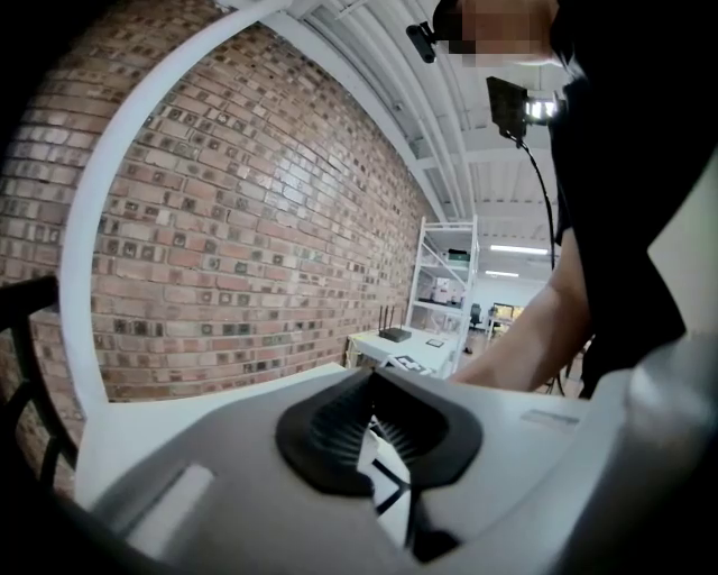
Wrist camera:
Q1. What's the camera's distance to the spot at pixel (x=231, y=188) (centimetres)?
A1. 49.0 centimetres

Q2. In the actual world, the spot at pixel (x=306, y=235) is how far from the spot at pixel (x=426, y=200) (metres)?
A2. 1.866 metres

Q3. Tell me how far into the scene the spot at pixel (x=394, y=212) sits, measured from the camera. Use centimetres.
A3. 140.3 centimetres

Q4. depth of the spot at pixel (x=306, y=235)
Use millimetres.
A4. 790 millimetres

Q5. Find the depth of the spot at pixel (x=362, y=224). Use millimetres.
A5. 1103 millimetres

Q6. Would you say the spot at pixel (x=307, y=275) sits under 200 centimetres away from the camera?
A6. Yes

